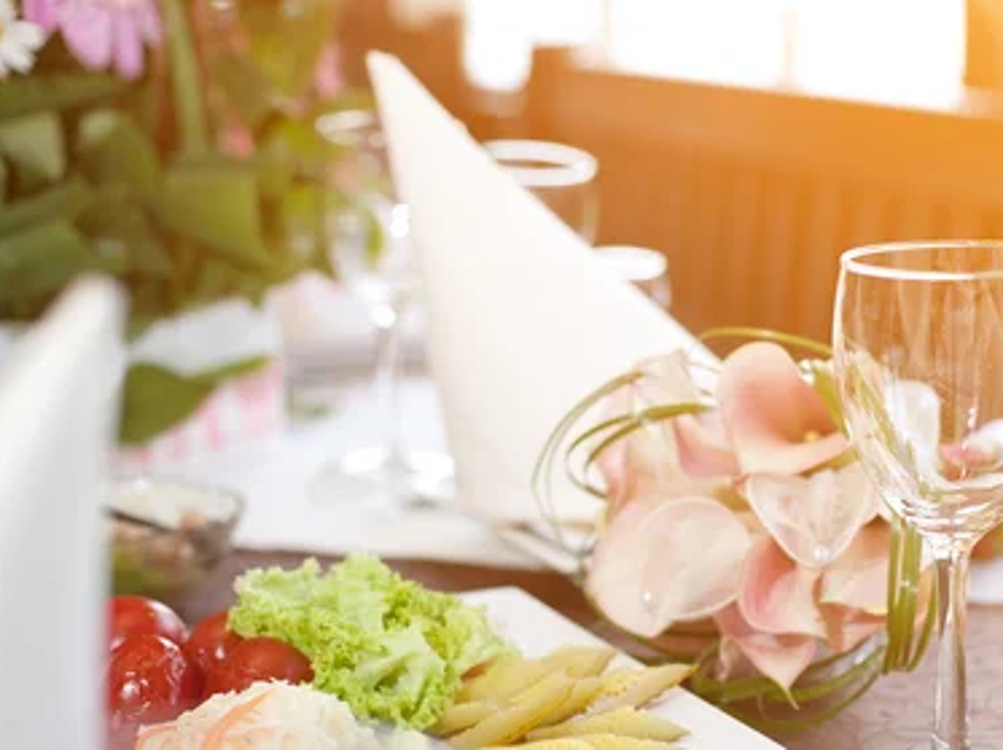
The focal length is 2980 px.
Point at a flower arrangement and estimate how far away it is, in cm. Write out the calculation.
Position in the image: (743, 528)
Opposite edges: (614, 380), (875, 681)
Span in the image = sqrt((875 - 614)^2 + (681 - 380)^2) = 398 px
True span ≈ 14.6 cm
Distance = focal length * true span / span in the image = 2980 * 14.6 / 398 = 109.3 cm
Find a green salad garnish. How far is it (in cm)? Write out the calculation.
Position in the image: (369, 635)
Opposite edges: (235, 590), (512, 651)
Span in the image = sqrt((512 - 235)^2 + (651 - 590)^2) = 284 px
True span ≈ 10.0 cm
Distance = focal length * true span / span in the image = 2980 * 10.0 / 284 = 104.9 cm
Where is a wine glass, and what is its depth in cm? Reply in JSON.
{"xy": [953, 479], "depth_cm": 96.4}
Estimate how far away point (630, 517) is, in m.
1.113
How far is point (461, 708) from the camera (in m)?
1.028
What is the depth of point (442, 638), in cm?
105.9
